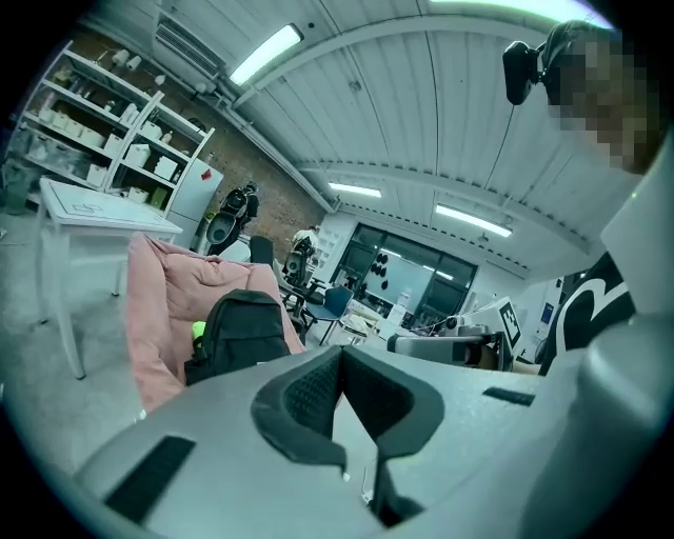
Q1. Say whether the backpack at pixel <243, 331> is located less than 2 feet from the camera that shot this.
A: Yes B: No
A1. A: Yes

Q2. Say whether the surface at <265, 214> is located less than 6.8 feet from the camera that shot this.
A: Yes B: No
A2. B: No

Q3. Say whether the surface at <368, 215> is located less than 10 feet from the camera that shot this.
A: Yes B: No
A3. B: No

